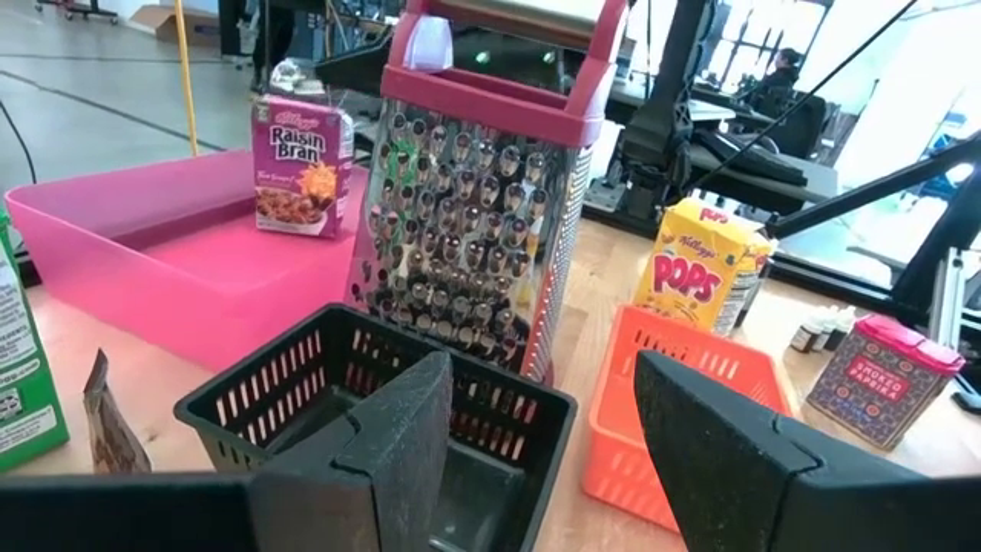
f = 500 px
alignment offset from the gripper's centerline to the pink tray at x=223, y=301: left by 156 mm / down by 45 mm
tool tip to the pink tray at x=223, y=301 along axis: 147 mm
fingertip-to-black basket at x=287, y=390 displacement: left by 123 mm / down by 91 mm / forward by 134 mm
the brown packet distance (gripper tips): 100 mm
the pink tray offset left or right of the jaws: left by 156 mm
